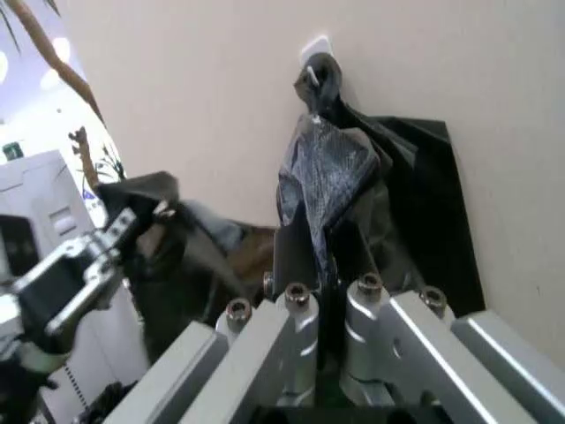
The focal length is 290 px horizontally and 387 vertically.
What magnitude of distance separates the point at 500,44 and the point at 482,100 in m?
0.047

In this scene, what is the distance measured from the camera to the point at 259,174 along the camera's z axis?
1.784ft

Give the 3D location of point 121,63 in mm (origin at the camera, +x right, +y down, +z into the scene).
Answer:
(-357, -249, 631)

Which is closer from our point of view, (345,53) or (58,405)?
(345,53)

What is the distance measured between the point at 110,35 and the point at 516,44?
0.722 metres

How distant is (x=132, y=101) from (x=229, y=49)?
0.289 metres

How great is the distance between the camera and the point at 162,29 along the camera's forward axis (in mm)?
554

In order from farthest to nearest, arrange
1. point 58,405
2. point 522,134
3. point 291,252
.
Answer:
point 58,405, point 522,134, point 291,252

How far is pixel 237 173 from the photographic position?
1.870ft

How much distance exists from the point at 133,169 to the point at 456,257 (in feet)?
2.336

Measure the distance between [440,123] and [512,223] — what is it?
0.142 metres

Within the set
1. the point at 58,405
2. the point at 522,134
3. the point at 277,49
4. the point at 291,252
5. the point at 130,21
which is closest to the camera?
the point at 291,252

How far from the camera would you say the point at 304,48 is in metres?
0.437

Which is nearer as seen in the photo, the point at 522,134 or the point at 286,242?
the point at 286,242

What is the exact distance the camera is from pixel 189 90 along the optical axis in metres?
0.566

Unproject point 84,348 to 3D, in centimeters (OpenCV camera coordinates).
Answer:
(-79.5, 41.1, 113.4)

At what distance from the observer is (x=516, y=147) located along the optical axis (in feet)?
1.135

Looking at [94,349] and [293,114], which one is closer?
[293,114]

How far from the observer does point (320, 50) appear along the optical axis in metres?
0.426

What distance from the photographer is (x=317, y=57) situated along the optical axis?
40.8 centimetres

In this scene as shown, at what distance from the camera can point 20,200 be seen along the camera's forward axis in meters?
1.042

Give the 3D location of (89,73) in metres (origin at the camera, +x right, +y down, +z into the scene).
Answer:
(-0.468, -0.252, 0.688)

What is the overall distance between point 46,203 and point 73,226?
0.369 ft
